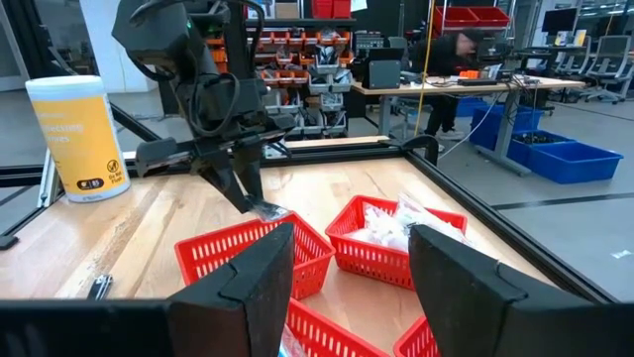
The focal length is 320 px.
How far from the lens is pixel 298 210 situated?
1.770ft

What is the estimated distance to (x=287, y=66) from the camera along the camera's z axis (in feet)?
7.33

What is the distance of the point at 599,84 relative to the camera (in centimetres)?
463.8

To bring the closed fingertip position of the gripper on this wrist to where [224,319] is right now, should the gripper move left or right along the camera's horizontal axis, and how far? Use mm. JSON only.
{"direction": "left", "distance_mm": 25}

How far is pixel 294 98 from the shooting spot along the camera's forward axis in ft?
7.26

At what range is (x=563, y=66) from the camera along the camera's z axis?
4.65m

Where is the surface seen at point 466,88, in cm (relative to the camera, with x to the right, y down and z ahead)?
(103.1, -63.5, 223.4)

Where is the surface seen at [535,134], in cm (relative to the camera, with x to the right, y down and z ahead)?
(198.3, -41.2, 291.0)

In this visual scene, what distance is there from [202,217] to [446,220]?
0.37m

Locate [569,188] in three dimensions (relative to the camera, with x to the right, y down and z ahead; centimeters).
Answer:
(188.1, 7.2, 238.4)

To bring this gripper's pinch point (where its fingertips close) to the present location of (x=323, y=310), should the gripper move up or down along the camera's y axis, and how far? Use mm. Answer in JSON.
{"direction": "down", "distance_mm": 122}

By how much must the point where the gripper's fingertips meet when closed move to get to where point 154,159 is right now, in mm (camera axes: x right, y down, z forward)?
(-171, -38, 201)

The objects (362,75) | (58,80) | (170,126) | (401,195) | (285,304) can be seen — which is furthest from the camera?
(170,126)

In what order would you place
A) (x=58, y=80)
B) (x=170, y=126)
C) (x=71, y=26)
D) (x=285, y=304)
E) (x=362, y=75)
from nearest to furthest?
1. (x=285, y=304)
2. (x=58, y=80)
3. (x=362, y=75)
4. (x=170, y=126)
5. (x=71, y=26)

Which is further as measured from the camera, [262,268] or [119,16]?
[119,16]

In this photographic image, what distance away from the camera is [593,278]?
1.51 m

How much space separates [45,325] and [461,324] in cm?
7.5

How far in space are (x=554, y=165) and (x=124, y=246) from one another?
2975mm

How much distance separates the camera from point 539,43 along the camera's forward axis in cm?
449.3

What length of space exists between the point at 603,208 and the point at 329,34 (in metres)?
2.16

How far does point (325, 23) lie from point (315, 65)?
284 mm

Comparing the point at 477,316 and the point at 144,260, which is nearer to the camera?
the point at 477,316

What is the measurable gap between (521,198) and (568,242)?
519 millimetres

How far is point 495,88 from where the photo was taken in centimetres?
231.4

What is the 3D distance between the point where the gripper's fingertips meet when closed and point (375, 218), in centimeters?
29.6

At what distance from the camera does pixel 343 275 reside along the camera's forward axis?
1.284 feet

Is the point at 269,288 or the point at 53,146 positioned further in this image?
the point at 53,146
